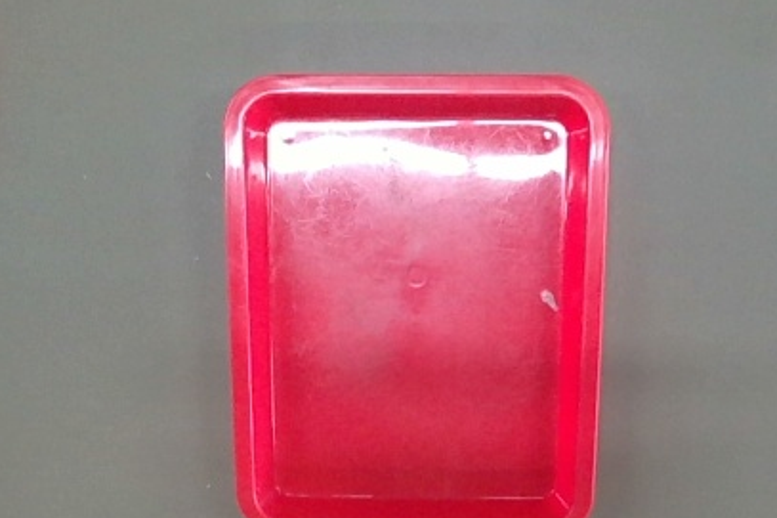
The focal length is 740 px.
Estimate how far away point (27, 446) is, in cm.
57.6
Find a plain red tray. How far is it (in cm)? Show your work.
Pixel: (417, 218)
Endpoints: (231, 308), (602, 308)
Apparent size = 602 - 231 = 371 px
True size: about 26.3 cm
Distance = focal length * true size / apparent size = 740 * 26.3 / 371 = 52.5 cm
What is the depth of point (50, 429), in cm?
57.4
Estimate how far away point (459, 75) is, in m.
0.525
